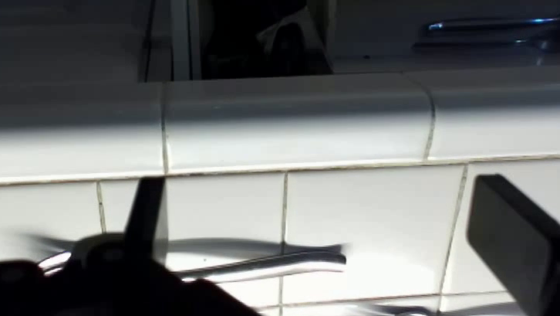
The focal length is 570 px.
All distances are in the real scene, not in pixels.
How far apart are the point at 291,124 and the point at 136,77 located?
134mm

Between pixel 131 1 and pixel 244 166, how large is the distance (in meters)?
0.349

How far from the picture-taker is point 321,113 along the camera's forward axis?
0.331 meters

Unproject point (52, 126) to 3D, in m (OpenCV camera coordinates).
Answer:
(-0.127, -0.018, 0.305)

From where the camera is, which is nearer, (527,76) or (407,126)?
(407,126)

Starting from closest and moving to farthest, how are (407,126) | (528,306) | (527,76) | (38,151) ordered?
(528,306)
(38,151)
(407,126)
(527,76)

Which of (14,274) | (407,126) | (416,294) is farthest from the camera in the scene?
(416,294)

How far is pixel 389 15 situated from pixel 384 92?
6.54 inches

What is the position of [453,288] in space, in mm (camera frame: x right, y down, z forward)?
(116, 88, 408)

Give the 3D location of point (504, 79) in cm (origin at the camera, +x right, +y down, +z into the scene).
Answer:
(13.8, -4.9, 36.6)

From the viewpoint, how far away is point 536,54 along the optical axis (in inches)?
20.74

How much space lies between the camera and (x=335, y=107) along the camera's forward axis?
333 mm

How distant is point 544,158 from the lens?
368 millimetres

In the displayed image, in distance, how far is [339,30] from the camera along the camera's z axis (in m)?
0.481

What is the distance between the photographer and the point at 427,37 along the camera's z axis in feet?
1.662

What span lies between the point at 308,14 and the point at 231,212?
190 millimetres

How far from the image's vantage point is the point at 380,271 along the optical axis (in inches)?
15.36

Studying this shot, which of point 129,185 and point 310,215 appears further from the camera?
point 310,215

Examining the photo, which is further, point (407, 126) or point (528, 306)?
point (407, 126)

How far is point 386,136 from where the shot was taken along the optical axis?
1.115 feet

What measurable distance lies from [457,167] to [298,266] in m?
0.116

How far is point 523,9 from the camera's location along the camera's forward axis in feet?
1.659

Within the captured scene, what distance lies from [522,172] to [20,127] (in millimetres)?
302
